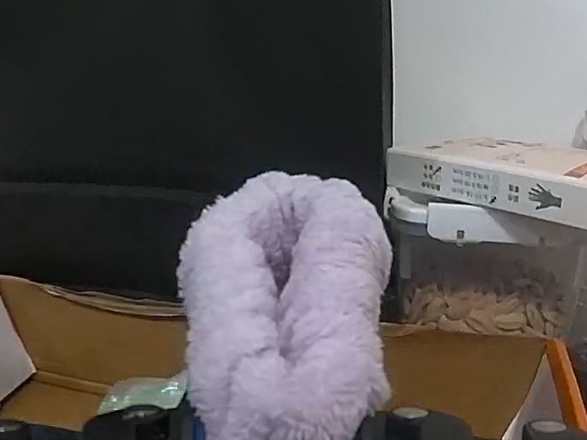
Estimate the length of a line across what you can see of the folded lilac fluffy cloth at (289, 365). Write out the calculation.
Real size ~ 3.5 cm
Opposite edges: (187, 365), (384, 365)
Size in pixels = 384 - 187 = 197 px
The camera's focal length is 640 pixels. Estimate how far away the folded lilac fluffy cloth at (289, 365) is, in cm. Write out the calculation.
Depth = focal length * real size / size in pixels = 640 * 3.5 / 197 = 11.4 cm
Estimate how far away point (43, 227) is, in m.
0.374
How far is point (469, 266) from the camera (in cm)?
33.6
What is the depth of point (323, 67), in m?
0.302
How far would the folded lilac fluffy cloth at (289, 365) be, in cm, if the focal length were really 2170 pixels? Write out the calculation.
Depth = focal length * real size / size in pixels = 2170 * 3.5 / 197 = 38.6 cm
